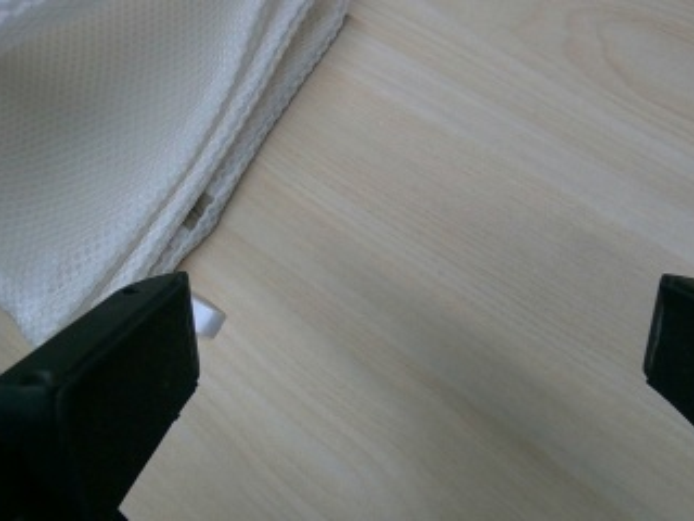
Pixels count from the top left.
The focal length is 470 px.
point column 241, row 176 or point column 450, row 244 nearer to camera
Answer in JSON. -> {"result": "point column 450, row 244"}
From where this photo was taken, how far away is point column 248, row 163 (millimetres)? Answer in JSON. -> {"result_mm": 204}
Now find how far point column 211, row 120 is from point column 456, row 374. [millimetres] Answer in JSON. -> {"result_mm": 142}
